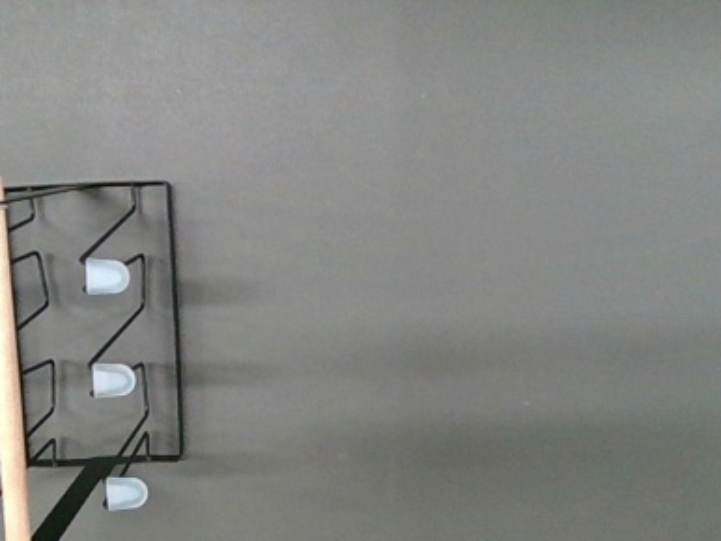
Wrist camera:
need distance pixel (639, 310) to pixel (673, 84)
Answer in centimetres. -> 17.3
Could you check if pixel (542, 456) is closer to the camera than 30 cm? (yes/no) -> no
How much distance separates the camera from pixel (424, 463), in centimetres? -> 59.6
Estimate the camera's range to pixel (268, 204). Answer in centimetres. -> 55.7
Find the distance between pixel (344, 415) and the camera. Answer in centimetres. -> 58.5
